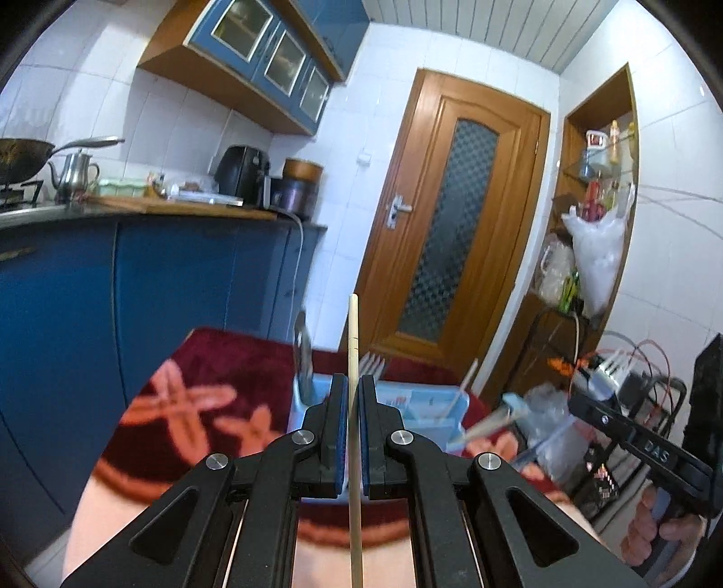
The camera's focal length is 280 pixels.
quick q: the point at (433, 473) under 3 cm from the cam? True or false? false
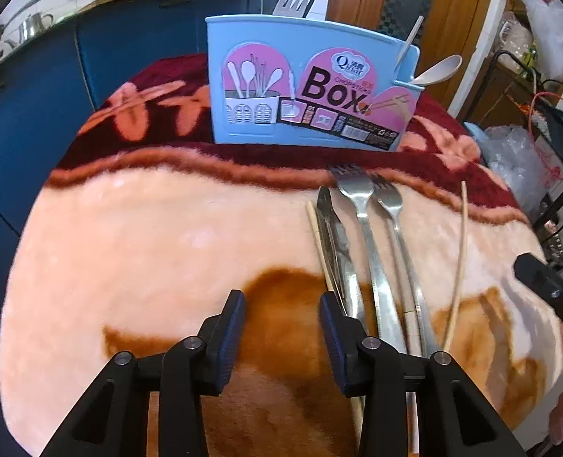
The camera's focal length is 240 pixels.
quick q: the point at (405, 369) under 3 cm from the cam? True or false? false
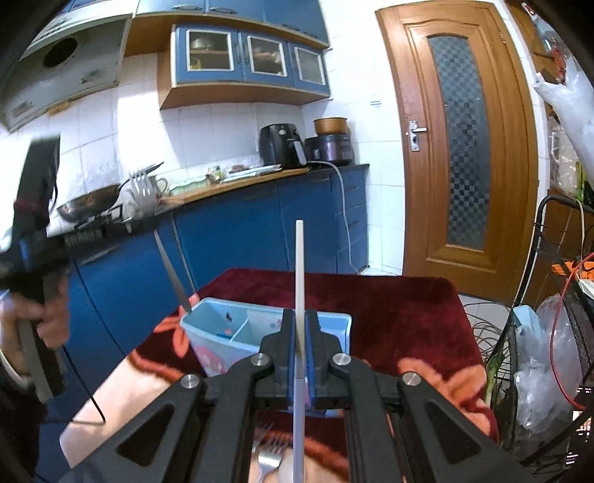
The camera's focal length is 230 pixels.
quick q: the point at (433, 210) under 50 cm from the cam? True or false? false
